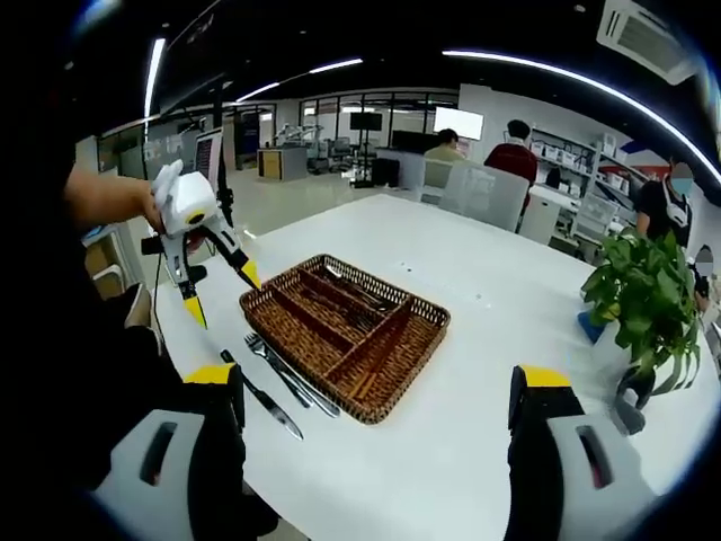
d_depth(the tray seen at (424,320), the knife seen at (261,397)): 16.6 cm
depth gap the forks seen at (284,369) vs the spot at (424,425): 5.9 cm
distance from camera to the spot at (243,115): 500.9 cm
